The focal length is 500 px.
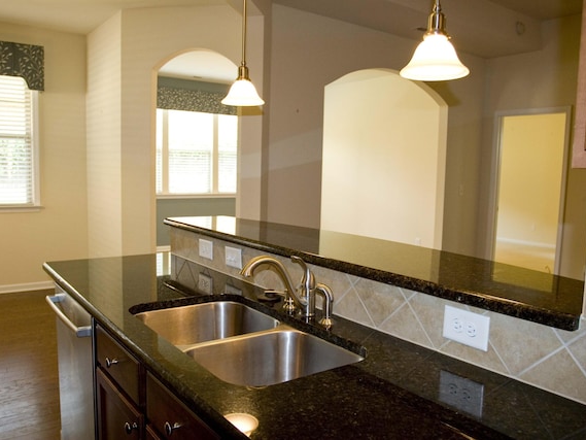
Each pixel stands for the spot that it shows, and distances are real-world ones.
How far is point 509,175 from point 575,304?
32.5 ft

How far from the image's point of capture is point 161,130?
301 inches

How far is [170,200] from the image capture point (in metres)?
7.68

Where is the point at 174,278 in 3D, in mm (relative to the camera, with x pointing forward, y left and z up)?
(2255, 537, -266)

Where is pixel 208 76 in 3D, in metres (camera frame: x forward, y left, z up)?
(7.58, 1.29, 2.18)

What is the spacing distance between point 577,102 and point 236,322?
1430 millimetres

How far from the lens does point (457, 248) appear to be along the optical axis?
5959mm

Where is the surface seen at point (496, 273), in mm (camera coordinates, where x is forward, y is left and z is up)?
(1480, -606, -159)

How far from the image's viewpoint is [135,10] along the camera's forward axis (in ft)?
15.4

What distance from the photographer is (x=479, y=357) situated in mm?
1236

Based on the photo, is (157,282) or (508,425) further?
(157,282)

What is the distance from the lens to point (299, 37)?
410cm

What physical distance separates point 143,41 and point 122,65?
0.31m

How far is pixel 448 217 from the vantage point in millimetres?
5846

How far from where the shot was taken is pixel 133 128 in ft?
15.8

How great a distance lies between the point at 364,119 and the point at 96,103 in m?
3.82

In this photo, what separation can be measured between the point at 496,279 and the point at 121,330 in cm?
110

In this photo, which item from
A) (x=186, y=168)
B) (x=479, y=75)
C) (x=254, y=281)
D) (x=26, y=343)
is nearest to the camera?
(x=254, y=281)

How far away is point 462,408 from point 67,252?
18.4 ft

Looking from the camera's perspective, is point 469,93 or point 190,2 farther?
point 469,93

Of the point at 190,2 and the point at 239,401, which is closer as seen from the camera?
the point at 239,401

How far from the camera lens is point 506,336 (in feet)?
3.84

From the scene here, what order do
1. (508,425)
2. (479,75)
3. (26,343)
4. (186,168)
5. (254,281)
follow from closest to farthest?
(508,425) < (254,281) < (26,343) < (479,75) < (186,168)
